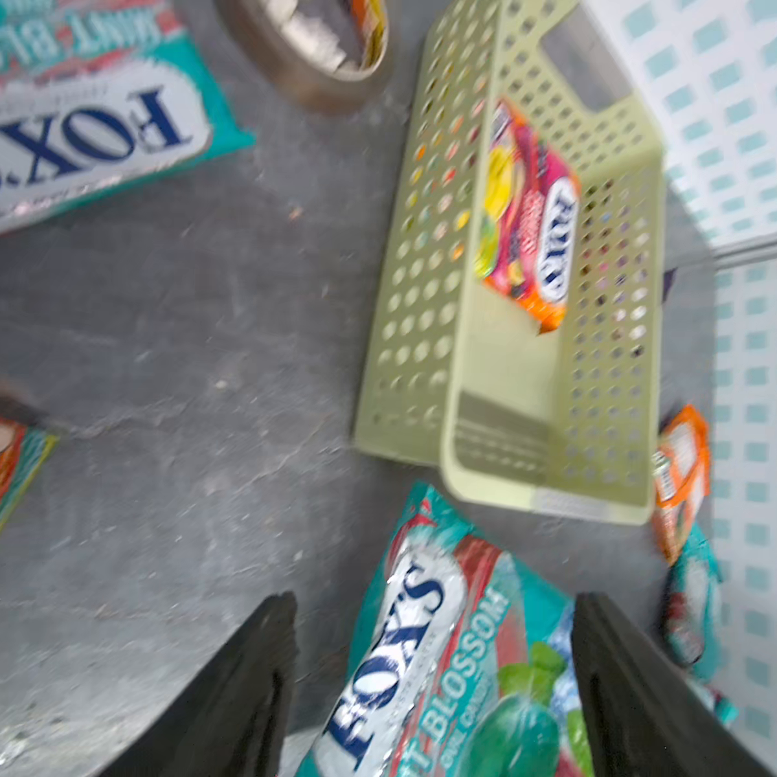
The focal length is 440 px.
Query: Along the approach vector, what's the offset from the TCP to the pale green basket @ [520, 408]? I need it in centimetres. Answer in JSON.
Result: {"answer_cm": 23.1}
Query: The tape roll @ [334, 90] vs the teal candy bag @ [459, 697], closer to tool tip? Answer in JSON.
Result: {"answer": "teal candy bag"}
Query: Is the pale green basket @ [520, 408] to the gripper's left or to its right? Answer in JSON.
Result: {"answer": "right"}
